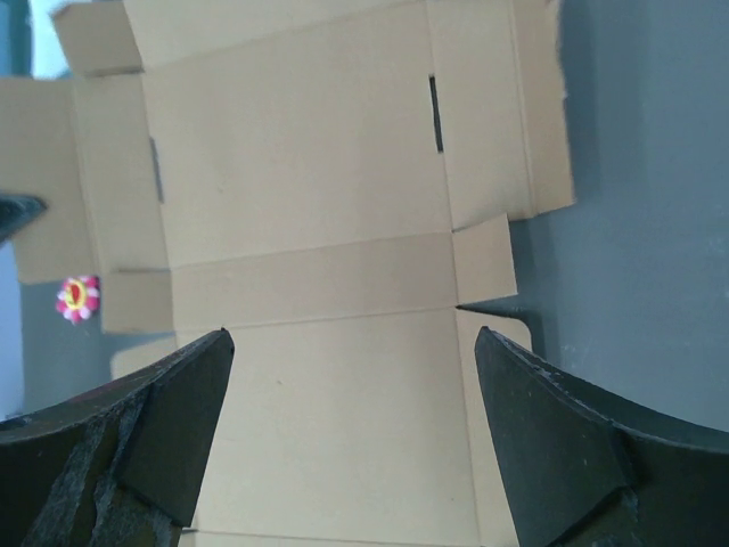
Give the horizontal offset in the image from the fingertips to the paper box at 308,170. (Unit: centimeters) Left: 4.4 centimeters.
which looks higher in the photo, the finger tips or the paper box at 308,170 The paper box at 308,170.
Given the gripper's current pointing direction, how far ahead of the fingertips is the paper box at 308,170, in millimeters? 238 millimeters.
